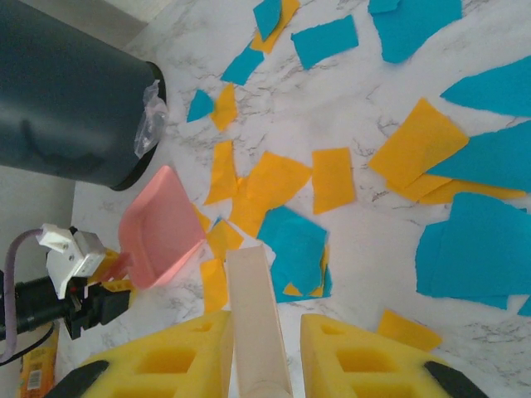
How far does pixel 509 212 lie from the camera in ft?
0.647

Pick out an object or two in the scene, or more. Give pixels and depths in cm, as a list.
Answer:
- orange pack (38,373): 62.3 cm

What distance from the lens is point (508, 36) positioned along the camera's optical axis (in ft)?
0.708

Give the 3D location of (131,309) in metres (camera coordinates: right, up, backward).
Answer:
(-0.200, -0.162, -0.486)

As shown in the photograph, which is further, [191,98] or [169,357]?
[191,98]

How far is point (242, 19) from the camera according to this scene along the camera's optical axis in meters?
0.412

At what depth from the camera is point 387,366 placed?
0.068m

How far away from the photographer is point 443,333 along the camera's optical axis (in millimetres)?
215

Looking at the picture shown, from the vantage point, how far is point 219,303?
0.361 metres

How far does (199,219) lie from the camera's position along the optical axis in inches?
16.04

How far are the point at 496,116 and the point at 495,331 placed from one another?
0.137 m

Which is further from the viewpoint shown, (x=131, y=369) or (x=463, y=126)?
(x=463, y=126)

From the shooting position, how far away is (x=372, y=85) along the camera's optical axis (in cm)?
27.7

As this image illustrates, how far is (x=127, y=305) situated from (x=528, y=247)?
44.0 cm

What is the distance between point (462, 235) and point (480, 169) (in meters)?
0.045

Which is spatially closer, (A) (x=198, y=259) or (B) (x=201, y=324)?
(B) (x=201, y=324)

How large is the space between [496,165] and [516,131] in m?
0.024

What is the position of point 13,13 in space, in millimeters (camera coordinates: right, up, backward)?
(-295, 221, -381)
